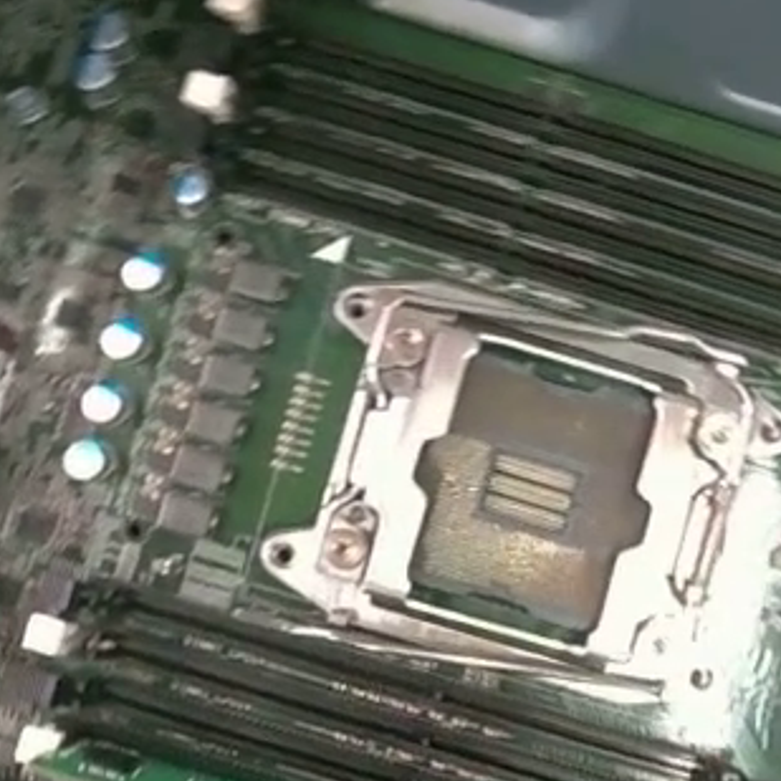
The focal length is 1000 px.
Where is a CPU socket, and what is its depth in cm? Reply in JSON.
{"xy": [539, 468], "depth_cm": 21.4}
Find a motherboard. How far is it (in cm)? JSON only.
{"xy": [387, 430], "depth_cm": 20.9}
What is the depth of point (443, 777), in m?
0.21
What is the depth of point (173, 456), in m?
0.21
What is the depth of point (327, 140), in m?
0.21
